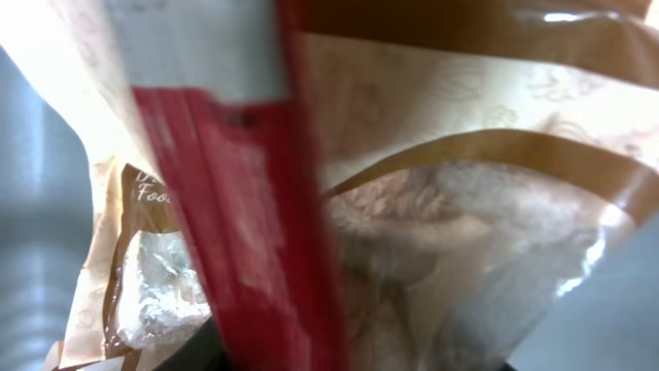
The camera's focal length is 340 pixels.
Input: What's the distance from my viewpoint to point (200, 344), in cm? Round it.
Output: 6 centimetres
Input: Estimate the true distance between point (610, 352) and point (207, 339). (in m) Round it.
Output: 0.15 metres
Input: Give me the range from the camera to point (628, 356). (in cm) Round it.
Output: 12 centimetres
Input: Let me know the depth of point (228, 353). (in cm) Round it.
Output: 6 centimetres
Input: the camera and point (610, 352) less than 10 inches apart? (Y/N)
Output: Y
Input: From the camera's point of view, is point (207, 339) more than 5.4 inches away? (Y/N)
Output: N
